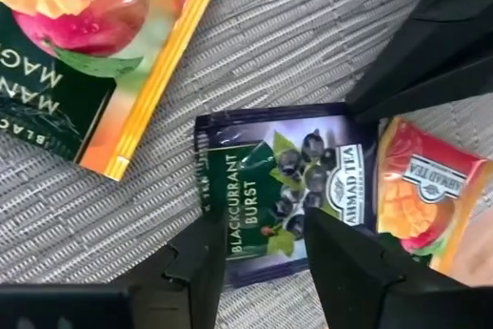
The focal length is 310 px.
<question>With 12 o'clock as straight ahead, which is closer to the direction of the orange tea sachet at (433, 178) for a viewer in front of the camera looking back at it: 3 o'clock or 9 o'clock?</question>
<answer>9 o'clock.</answer>
<question>Taking x as the pixel column, increasing rightward, which object would argmax over x return: the dark tea sachet at (285, 156) or the orange tea sachet at (433, 178)?</question>
<answer>The orange tea sachet.</answer>
